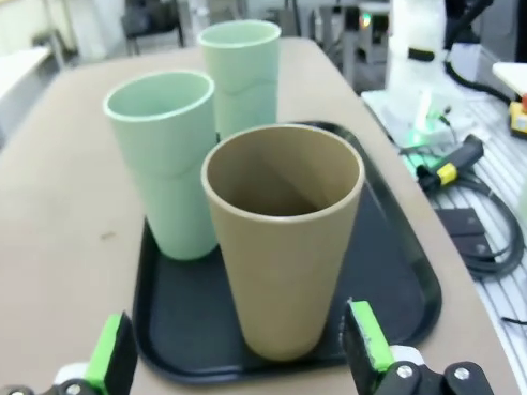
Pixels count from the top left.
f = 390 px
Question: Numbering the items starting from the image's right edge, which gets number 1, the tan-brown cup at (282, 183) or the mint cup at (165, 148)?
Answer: the tan-brown cup

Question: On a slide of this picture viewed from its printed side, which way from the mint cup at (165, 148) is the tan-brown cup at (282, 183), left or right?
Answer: right

